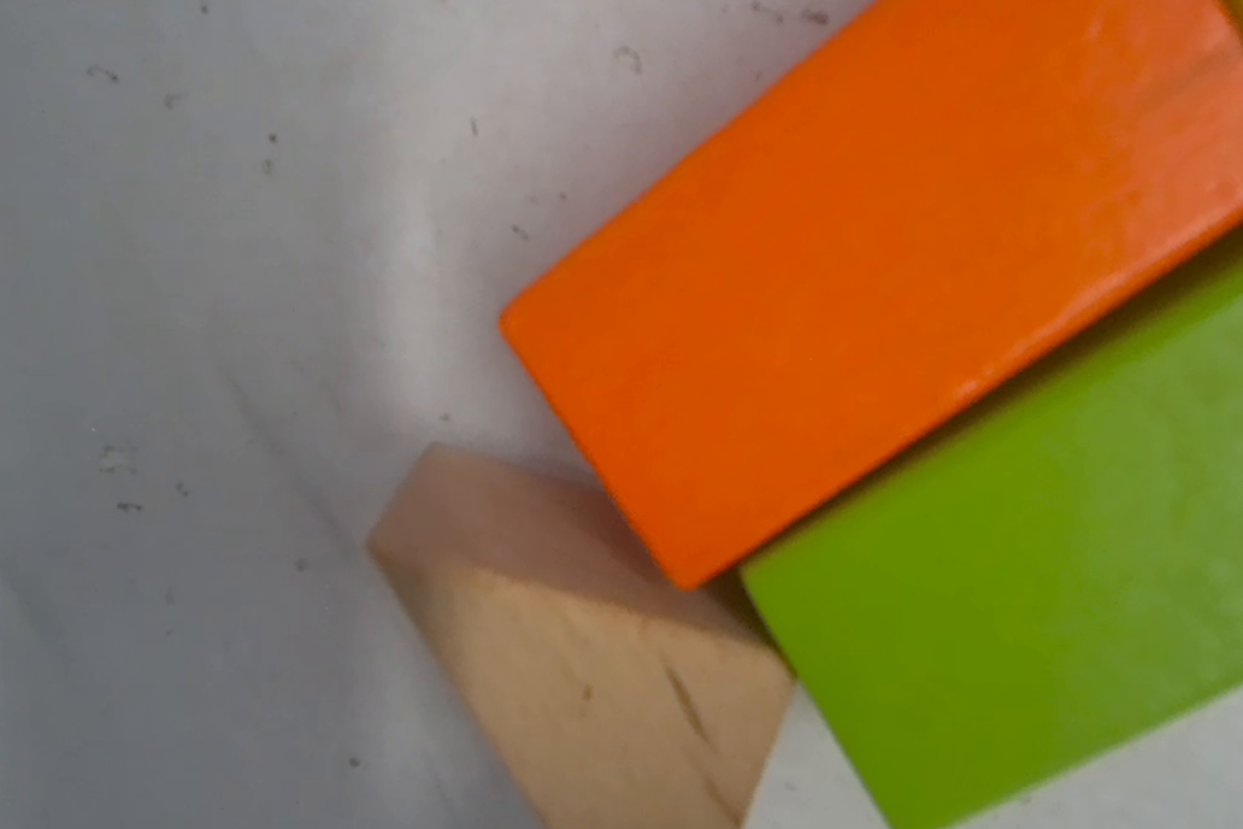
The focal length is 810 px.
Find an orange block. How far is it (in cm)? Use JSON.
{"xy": [1035, 128], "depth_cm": 6.3}
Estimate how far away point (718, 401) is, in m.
0.070
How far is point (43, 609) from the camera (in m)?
0.121
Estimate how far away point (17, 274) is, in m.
0.112
